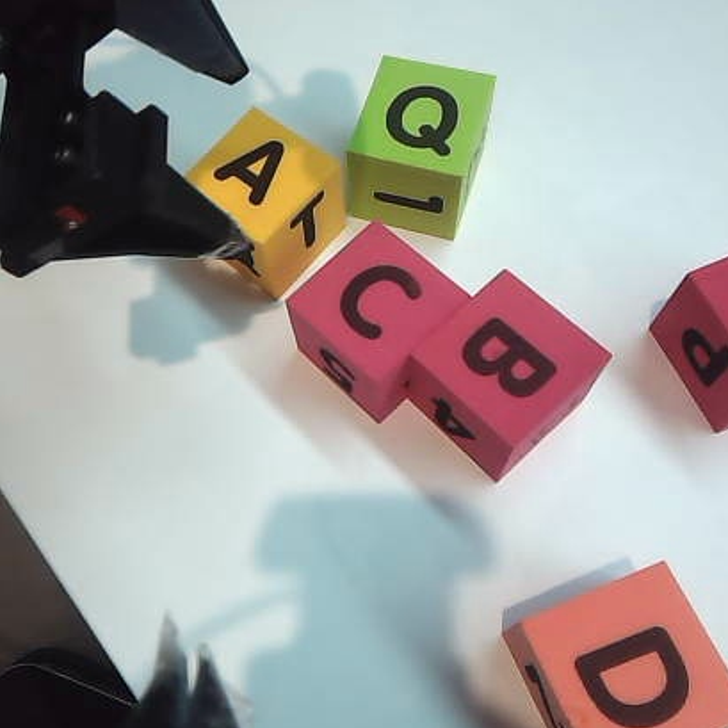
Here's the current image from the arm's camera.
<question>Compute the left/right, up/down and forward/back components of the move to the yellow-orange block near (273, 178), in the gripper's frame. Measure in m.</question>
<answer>Right by 0.007 meters / down by 0.029 meters / forward by 0.268 meters</answer>
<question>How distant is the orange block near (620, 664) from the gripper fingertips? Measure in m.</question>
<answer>About 0.206 meters</answer>
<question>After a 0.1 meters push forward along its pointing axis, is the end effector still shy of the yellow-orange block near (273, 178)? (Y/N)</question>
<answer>Y</answer>
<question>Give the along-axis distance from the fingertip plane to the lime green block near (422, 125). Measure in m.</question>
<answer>About 0.280 meters</answer>
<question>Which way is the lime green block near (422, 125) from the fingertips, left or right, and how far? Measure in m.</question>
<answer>Right by 0.069 meters</answer>
